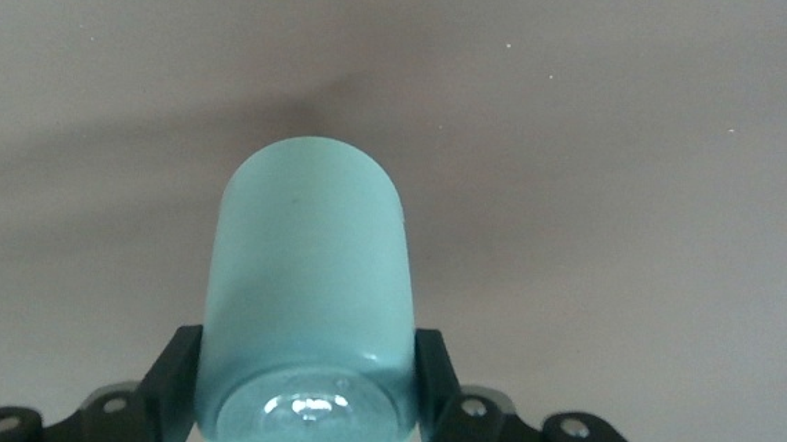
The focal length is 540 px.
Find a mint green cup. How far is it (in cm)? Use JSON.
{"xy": [307, 388], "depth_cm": 12.4}
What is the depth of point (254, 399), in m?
0.125
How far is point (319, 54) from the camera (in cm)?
28.1
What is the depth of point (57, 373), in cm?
38.1
